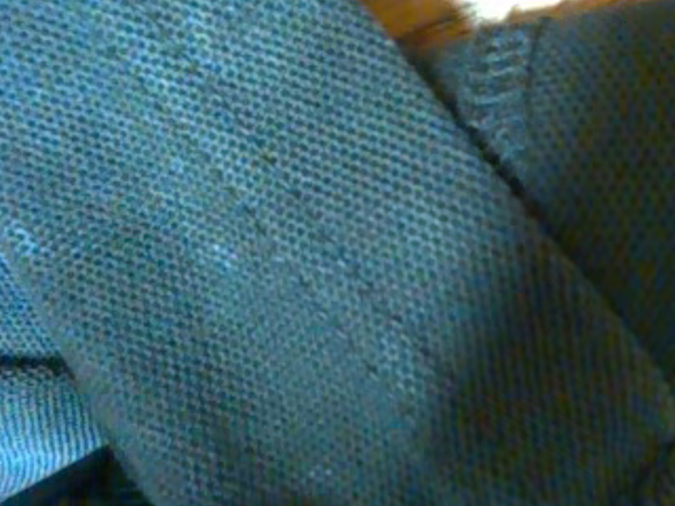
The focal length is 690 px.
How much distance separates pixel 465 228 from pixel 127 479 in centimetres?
5.6

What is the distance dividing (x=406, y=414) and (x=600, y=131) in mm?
37

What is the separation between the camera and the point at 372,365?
0.076 m

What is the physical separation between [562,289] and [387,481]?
3.0 centimetres

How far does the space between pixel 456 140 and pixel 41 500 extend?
0.059 m

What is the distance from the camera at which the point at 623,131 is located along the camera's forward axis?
66mm

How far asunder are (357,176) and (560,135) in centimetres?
2.2

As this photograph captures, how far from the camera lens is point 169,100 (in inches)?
2.83

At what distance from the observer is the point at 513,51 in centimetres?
6.9

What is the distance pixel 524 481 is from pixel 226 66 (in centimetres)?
5.4

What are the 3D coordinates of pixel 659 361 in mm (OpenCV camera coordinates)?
(36, 12, 72)

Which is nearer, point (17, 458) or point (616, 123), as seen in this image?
point (616, 123)

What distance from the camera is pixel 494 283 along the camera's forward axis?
7.1cm

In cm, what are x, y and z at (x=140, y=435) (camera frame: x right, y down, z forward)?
(-2.1, 2.0, 8.0)

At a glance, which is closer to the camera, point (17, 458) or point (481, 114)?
point (481, 114)

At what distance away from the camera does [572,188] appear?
6.9cm

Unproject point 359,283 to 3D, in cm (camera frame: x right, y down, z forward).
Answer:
(0.3, 0.3, 7.4)

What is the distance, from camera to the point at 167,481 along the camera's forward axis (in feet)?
0.263

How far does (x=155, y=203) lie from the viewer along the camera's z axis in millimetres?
77

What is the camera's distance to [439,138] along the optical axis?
0.231 feet

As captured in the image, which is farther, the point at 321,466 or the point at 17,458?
the point at 17,458
